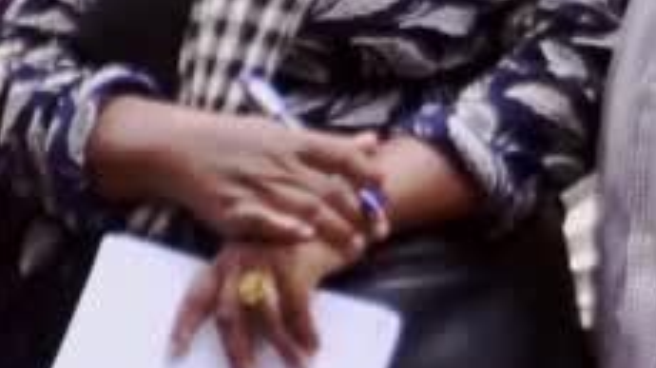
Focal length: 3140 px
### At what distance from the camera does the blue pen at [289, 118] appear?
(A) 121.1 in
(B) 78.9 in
(B)

